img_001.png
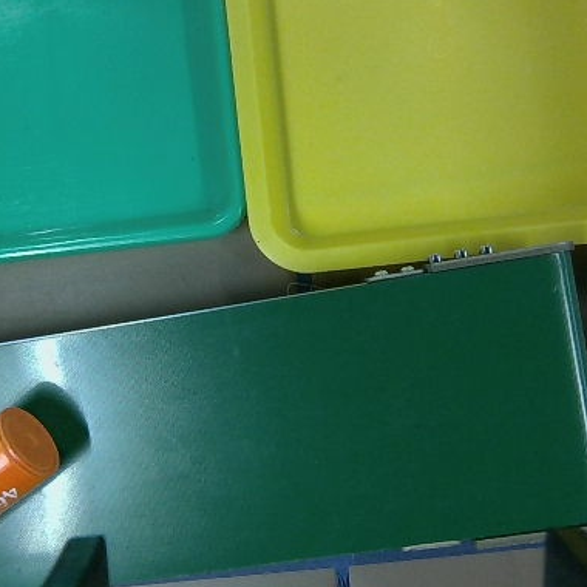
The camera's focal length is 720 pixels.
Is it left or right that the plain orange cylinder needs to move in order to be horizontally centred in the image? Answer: right
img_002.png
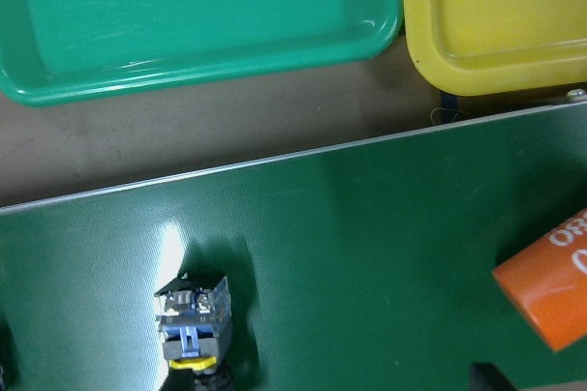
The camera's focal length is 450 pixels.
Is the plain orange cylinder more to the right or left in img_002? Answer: right
